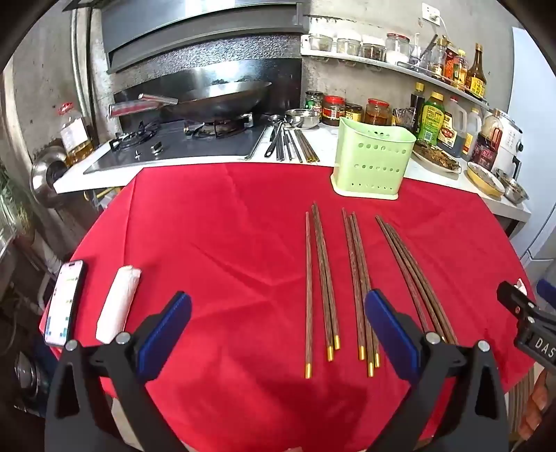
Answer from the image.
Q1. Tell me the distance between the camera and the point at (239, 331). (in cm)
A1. 20.8 centimetres.

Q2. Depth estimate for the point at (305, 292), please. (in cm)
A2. 24.3 centimetres.

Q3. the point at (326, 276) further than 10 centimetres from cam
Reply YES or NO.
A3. YES.

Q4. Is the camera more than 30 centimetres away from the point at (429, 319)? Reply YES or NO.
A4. NO.

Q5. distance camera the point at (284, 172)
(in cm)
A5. 44.2 centimetres.

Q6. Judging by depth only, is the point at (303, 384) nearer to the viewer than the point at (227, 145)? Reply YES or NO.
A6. YES.

